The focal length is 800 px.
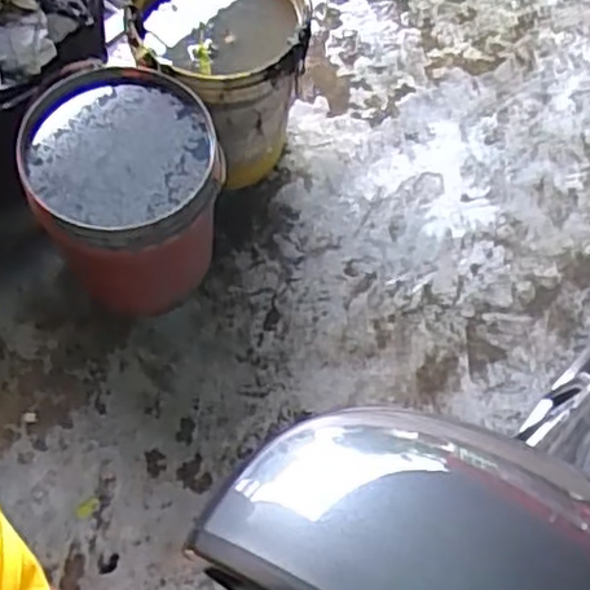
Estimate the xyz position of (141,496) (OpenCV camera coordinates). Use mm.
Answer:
(-268, 351, 1400)

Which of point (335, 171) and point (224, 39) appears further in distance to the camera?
point (335, 171)

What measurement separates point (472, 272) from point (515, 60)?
63.0 centimetres

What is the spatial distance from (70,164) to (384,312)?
67.3cm

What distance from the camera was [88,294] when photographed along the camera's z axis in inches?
60.74

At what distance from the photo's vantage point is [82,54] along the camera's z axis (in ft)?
4.737

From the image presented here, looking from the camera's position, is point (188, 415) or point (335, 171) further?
point (335, 171)

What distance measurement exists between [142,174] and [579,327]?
0.907 metres

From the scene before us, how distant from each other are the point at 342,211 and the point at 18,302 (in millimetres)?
676

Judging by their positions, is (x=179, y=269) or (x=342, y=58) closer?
(x=179, y=269)

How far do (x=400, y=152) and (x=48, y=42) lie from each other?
773 mm

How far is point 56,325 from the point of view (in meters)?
1.533

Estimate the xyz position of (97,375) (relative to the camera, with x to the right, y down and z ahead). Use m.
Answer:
(-0.365, 0.150, 1.480)

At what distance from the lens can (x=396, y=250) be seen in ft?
5.361

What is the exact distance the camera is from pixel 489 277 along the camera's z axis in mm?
1627

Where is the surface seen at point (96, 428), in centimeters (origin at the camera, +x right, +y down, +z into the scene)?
(-35.7, 24.1, 144.2)

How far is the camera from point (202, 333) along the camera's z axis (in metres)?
1.531

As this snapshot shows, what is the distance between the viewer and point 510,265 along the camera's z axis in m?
1.646

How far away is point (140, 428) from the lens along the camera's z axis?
4.729 feet

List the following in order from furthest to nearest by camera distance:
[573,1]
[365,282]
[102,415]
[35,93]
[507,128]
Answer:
1. [573,1]
2. [507,128]
3. [365,282]
4. [102,415]
5. [35,93]

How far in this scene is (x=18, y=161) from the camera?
126.7 centimetres

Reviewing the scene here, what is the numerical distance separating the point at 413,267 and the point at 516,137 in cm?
44.1

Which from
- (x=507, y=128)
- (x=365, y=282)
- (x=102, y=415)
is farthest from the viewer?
(x=507, y=128)
